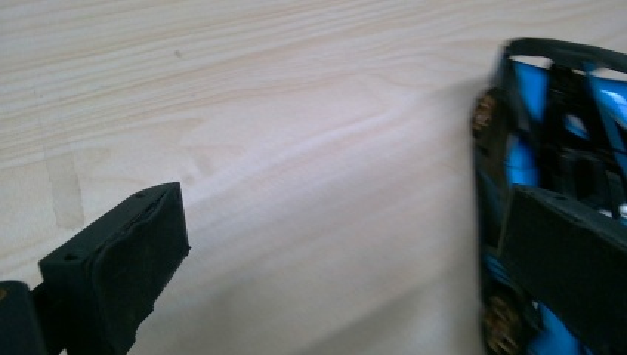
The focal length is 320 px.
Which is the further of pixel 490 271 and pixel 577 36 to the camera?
pixel 577 36

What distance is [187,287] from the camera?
11.4 cm

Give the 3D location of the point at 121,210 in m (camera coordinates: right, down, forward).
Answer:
(-0.041, 0.007, 0.069)

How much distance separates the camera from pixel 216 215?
5.00 inches

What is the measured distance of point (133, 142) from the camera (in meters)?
0.140

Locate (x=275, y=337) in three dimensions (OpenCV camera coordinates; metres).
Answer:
(-0.012, 0.055, 0.108)

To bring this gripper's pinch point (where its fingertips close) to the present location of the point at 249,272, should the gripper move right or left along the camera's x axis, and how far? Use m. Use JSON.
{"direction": "left", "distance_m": 0.034}

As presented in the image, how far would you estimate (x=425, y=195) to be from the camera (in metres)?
0.138

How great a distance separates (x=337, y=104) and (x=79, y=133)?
118 mm

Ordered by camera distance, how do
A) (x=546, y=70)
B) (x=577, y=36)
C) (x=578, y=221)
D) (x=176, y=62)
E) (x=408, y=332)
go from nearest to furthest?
(x=578, y=221) → (x=408, y=332) → (x=546, y=70) → (x=176, y=62) → (x=577, y=36)

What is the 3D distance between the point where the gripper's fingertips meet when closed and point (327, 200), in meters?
0.022

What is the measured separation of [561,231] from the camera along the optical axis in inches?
2.66

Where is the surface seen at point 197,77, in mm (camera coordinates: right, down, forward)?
(-57, -49, 159)

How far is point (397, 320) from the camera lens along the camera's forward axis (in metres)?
0.114

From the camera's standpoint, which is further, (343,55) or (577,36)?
(577,36)

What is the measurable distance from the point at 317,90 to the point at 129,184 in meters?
0.095

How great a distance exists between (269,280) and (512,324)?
0.275ft

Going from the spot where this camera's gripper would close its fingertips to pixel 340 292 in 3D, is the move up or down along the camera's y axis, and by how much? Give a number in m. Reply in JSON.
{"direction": "down", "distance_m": 0.035}

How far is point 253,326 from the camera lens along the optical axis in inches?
4.31

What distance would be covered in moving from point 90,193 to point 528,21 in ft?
0.862

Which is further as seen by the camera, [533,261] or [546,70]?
[546,70]

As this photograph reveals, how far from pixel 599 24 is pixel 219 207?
0.869 feet

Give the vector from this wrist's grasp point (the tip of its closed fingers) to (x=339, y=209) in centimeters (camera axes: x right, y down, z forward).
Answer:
(0.1, 0.7, 1.9)

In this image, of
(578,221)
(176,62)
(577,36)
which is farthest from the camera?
(577,36)

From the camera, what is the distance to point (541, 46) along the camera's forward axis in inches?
5.44

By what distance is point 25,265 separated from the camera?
114mm

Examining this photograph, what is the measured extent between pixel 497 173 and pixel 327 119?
0.077m
